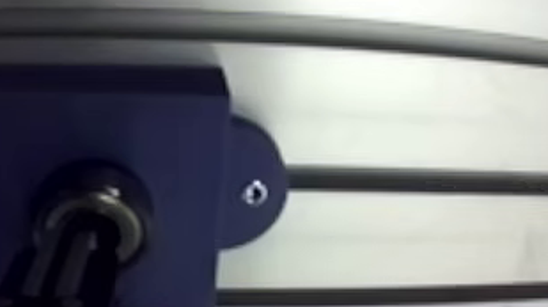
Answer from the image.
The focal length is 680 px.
far object pixel (62,137) vs pixel (508,231) ... Pixel (508,231)
pixel (391,178) depth value ... 23.6 cm
pixel (309,84) range from camera ... 21.2 cm
pixel (174,295) range from camera ... 20.8 cm
pixel (195,32) camera distance ... 20.3 cm
pixel (132,190) distance from viewpoint ... 18.3 cm
Distance (pixel (508,231), pixel (195,32)) ... 14.0 cm
distance pixel (132,190) to pixel (62,137) ... 2.4 cm
